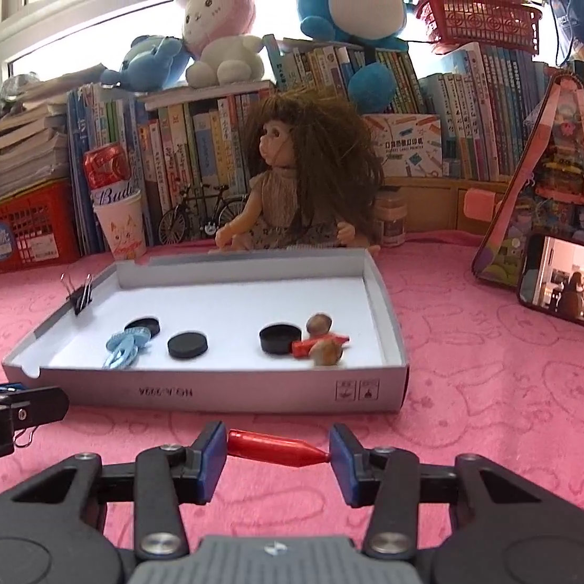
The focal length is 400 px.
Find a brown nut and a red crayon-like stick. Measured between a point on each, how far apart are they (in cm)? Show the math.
Brown nut: at (327, 351), depth ~ 28.3 cm
Red crayon-like stick: at (245, 443), depth ~ 12.7 cm
Offset in the image plane ~ 5.3 cm
Depth offset = 28.3 - 12.7 = 15.6 cm
Distance = sqrt(offset in the image plane**2 + depth offset**2) = sqrt(5.3**2 + 15.6**2) = 16.5 cm
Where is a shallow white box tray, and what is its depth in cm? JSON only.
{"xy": [221, 296], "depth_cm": 41.0}
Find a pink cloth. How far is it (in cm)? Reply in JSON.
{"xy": [564, 403], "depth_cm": 22.2}
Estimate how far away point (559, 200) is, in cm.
31.7
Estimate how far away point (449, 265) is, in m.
0.455
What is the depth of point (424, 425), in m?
0.227
